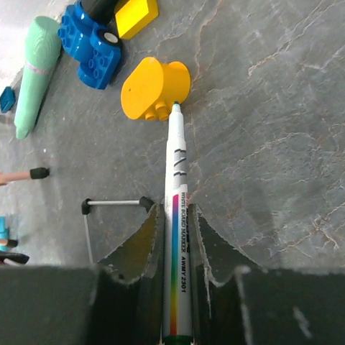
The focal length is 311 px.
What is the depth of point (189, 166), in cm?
28.0
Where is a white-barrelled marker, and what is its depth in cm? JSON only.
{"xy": [176, 165], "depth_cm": 14.7}
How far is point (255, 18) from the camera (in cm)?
21.6
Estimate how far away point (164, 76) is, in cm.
24.7
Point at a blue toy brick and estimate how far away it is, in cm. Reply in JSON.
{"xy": [92, 39], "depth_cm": 31.4}
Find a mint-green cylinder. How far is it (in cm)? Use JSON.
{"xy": [38, 72], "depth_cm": 43.5}
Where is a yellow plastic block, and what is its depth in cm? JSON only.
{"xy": [155, 87], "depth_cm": 25.4}
